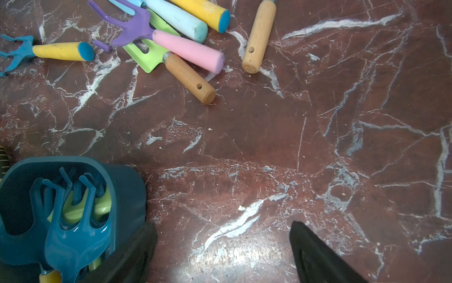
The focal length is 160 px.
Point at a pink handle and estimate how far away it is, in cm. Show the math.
Location: (195, 52)
Edge pixels: (152, 34), (223, 65)
Size in the image = sqrt((223 - 152)^2 + (65 - 34)^2) = 77 px
Actual size: about 10.7 cm
Distance from the camera = focal length * actual size / size in the image = 160 * 10.7 / 77 = 22.2 cm
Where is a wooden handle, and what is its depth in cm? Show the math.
Location: (259, 35)
Edge pixels: (250, 34), (268, 39)
Size in the image = sqrt((268 - 250)^2 + (39 - 34)^2) = 19 px
Actual size: about 2.2 cm
Distance from the camera = focal length * actual size / size in the image = 160 * 2.2 / 19 = 18.5 cm
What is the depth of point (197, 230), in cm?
20.2
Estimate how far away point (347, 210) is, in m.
0.174
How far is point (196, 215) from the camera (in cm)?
20.5
